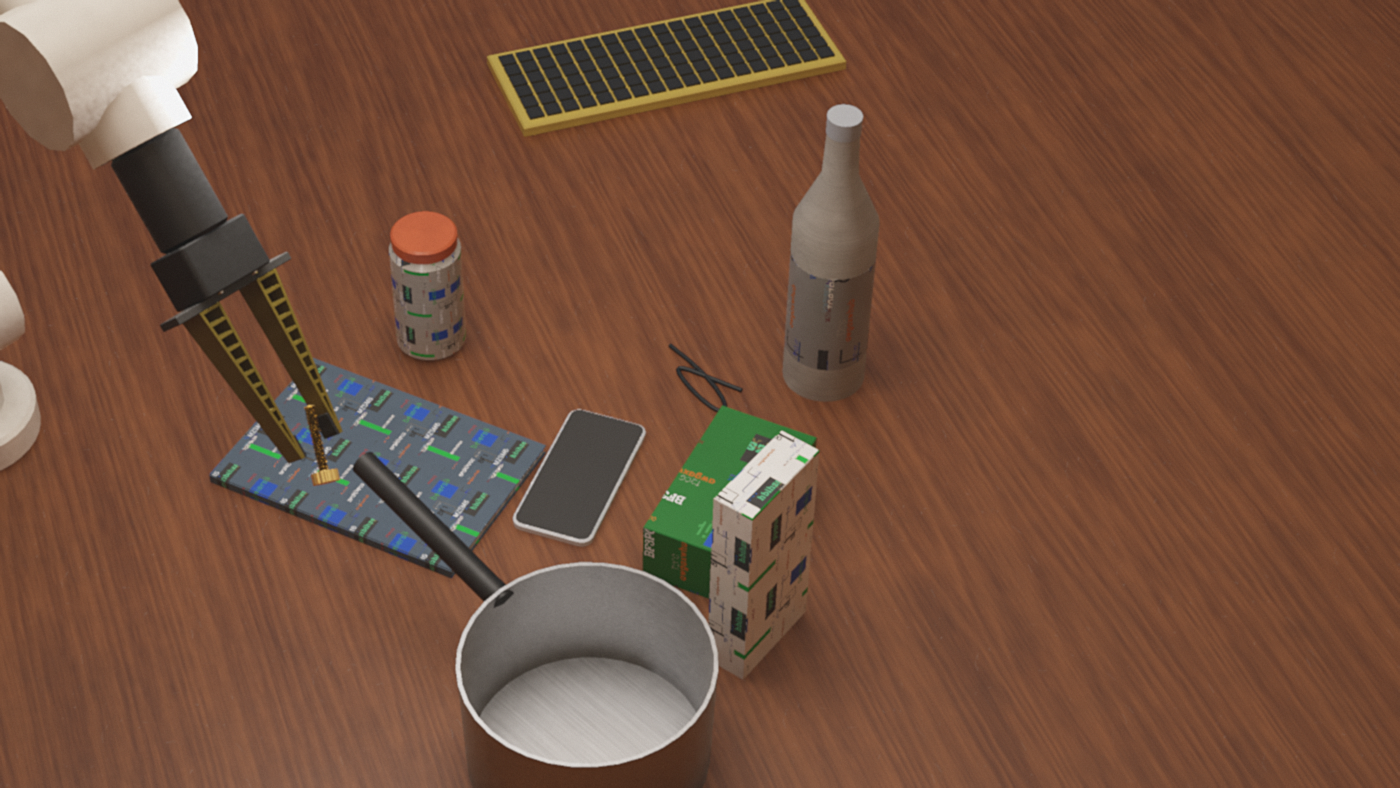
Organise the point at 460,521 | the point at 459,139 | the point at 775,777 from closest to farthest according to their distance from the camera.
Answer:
1. the point at 775,777
2. the point at 460,521
3. the point at 459,139

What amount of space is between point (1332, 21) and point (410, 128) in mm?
1018

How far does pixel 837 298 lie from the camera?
83.87 inches

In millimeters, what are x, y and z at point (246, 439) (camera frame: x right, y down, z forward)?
(-403, 40, 2154)

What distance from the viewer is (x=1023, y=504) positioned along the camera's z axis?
7.002 ft

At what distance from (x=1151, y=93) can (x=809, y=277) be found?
622 mm

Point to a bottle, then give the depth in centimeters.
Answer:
(831, 271), 210.8 centimeters

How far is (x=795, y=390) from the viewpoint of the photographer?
2226 mm

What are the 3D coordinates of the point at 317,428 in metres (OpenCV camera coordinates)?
(-0.269, 0.024, 1.702)

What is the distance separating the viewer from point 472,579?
75.00 inches

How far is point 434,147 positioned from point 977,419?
2.120ft

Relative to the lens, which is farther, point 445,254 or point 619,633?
point 445,254

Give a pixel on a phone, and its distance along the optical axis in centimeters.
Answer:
[579, 478], 213.2 centimeters

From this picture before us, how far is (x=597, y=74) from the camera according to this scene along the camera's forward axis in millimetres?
2535

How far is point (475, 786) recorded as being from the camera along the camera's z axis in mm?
1888

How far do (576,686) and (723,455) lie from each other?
0.25 meters

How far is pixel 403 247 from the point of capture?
7.069 feet

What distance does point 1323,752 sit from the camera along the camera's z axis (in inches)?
76.68

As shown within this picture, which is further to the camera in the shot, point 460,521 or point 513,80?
point 513,80
